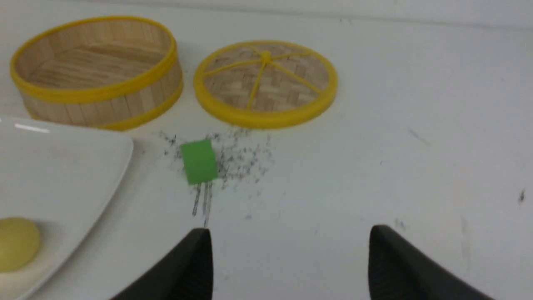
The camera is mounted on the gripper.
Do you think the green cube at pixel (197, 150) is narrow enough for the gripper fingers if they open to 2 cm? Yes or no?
no

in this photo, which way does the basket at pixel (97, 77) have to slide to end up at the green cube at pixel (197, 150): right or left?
right

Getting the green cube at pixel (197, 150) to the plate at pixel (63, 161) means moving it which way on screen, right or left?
left

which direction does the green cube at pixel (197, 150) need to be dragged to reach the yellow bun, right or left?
left

